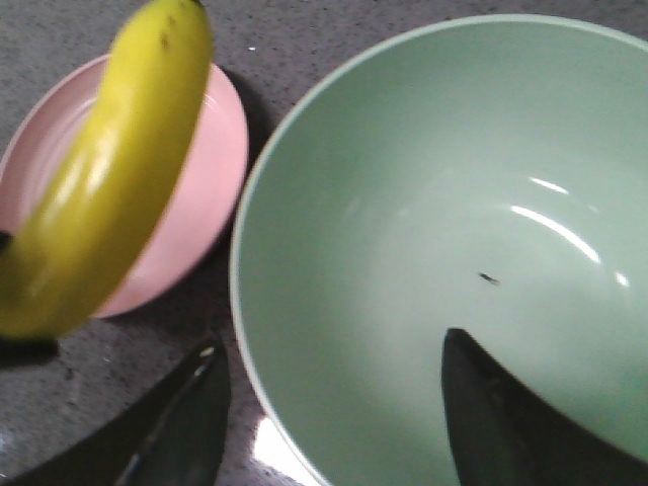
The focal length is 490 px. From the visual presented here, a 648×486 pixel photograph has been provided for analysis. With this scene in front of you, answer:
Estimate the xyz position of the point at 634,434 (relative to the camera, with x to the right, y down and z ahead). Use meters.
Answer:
(0.117, 0.077, 0.190)

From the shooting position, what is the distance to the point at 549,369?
22.2cm

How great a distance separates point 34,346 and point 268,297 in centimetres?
9.4

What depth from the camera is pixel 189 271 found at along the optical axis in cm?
29.1

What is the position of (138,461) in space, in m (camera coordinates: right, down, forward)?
(-0.026, 0.031, 0.068)

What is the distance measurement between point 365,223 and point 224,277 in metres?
0.101

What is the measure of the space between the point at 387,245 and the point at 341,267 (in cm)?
2.8

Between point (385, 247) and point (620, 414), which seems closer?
point (620, 414)

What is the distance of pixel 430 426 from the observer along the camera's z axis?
0.214 m

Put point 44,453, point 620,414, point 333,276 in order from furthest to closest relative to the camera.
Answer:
1. point 44,453
2. point 333,276
3. point 620,414

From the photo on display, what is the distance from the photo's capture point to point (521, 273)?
0.813ft

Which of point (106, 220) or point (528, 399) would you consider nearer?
point (528, 399)

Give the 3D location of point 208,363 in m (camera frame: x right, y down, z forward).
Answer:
(-0.023, 0.025, 0.096)

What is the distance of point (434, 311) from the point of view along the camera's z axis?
251 millimetres

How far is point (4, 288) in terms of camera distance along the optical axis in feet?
0.590

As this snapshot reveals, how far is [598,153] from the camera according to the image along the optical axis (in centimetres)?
22.3

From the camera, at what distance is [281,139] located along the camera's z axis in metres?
0.223

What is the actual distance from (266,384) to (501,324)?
12.1cm

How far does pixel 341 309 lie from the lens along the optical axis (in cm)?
24.6

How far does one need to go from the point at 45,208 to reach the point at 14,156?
9.60 inches

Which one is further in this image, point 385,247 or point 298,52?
point 298,52

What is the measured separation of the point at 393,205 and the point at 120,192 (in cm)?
14.2

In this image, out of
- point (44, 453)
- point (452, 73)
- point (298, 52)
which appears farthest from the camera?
point (298, 52)
